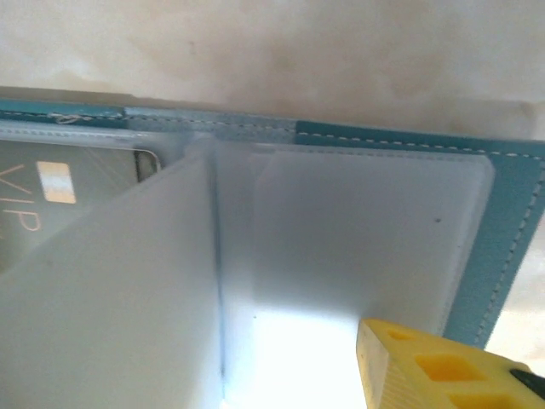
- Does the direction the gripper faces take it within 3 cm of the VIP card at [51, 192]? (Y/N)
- N.
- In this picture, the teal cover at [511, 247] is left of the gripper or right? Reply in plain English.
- Measured against the claw, the teal cover at [511, 247] lies right.
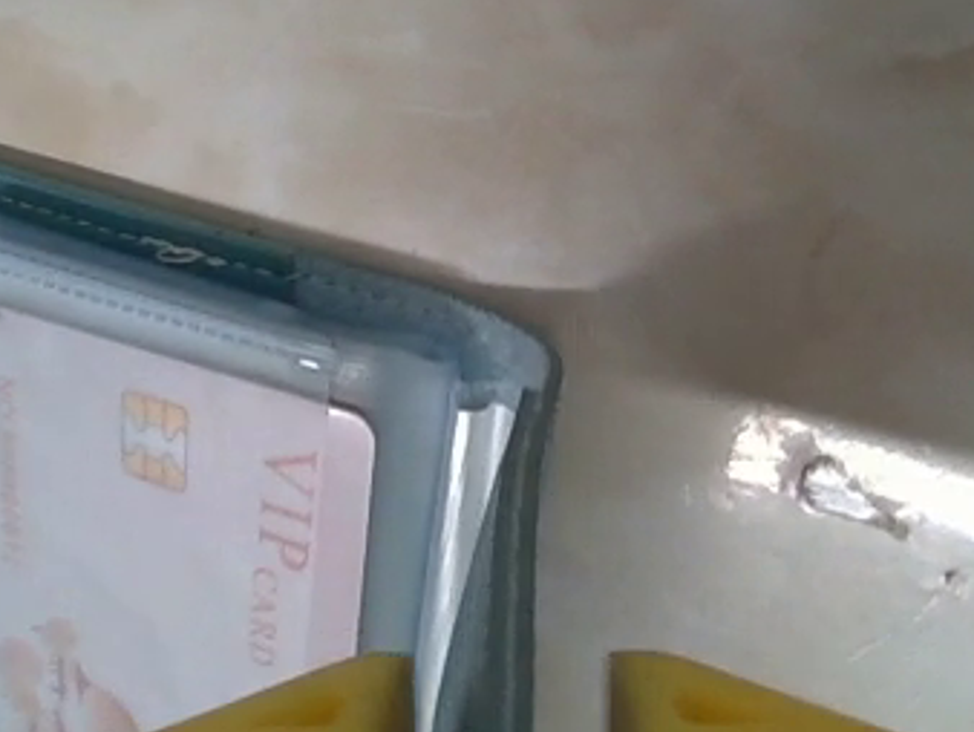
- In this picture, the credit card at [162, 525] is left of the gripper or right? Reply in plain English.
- Measured against the claw, the credit card at [162, 525] lies left.
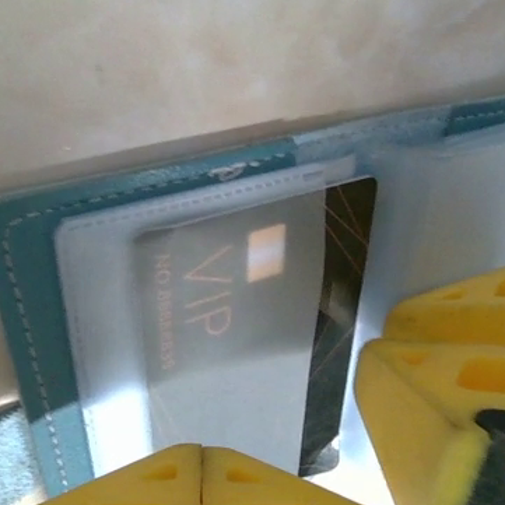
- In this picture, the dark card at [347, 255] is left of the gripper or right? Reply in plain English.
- Measured against the claw, the dark card at [347, 255] lies right.
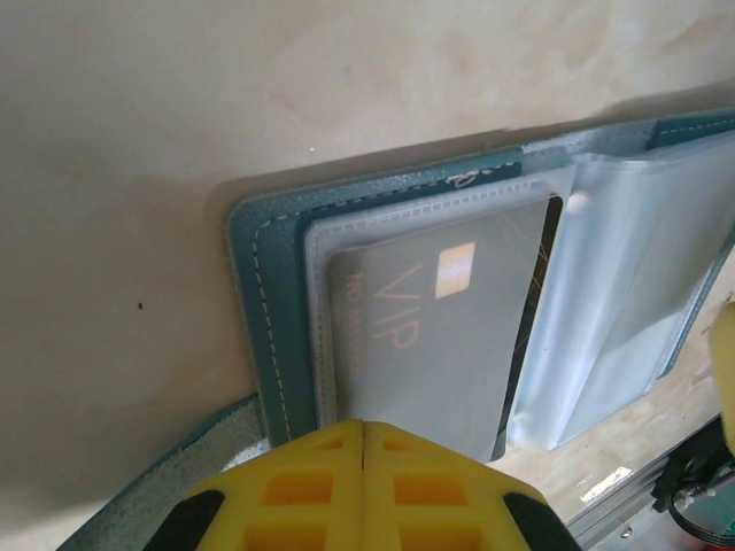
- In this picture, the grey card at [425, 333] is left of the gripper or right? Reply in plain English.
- Measured against the claw, the grey card at [425, 333] lies right.
